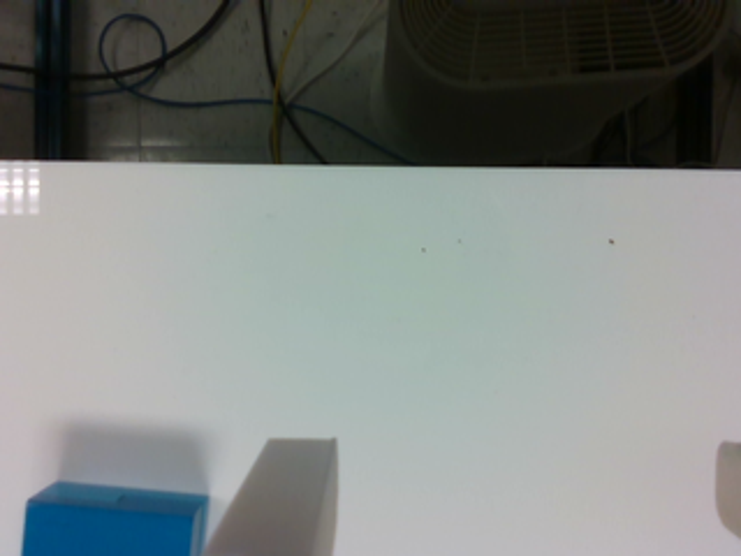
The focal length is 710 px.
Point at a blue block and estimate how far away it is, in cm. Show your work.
Position in the image: (72, 520)
Endpoints: (26, 518), (204, 518)
Size in the image = 204 - 26 = 178 px
Physical size ~ 7.2 cm
Distance = focal length * physical size / size in the image = 710 * 7.2 / 178 = 28.7 cm
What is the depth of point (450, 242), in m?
0.332
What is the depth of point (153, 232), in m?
0.330
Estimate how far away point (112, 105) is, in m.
1.302
